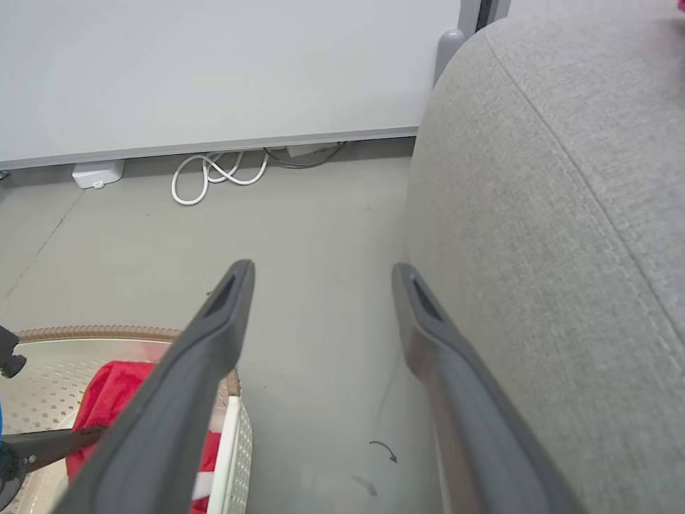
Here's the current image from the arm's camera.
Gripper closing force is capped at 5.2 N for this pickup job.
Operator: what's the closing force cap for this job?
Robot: The closing force is capped at 5.2 N.
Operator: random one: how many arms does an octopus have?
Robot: Eight arms
Operator: Please estimate how far the spot at pixel (244, 191) lies from the seat at (586, 179). I need it in centimetres.
Robot: roughly 61.3 centimetres
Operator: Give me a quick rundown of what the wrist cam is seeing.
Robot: The camera looks down past two grey gripper fingers at a grey floor, with a plastic basket holding red fabric at lower left. A large piece of grey upholstered furniture fills the right side. At the back there's a white panel with some cables on the floor beneath it.
Operator: Check the photo: how much farther is the seat at (586, 179) than the spot at pixel (173, 407)? I need it in centimetres.
Robot: It's 9.1 centimetres deeper.
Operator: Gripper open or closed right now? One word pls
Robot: Open
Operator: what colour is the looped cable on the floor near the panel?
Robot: White
Operator: Which lies at the greater depth: the spot at pixel (244, 191) or the spot at pixel (646, 479)?
Robot: Probably the spot at pixel (244, 191).
